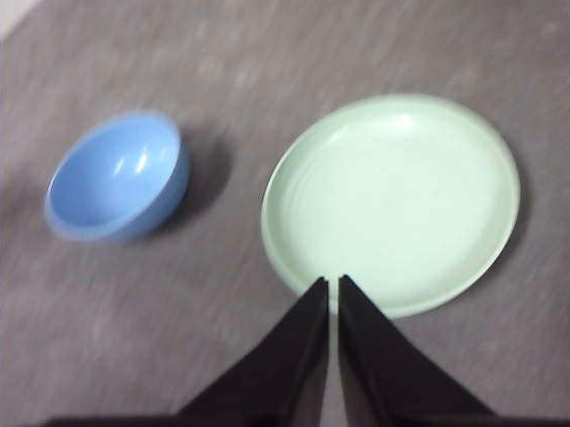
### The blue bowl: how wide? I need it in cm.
Best guess: 13 centimeters.

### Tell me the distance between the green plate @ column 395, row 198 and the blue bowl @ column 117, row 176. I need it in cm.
They're about 29 centimeters apart.

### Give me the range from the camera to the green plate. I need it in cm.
Estimated at 38 centimeters.

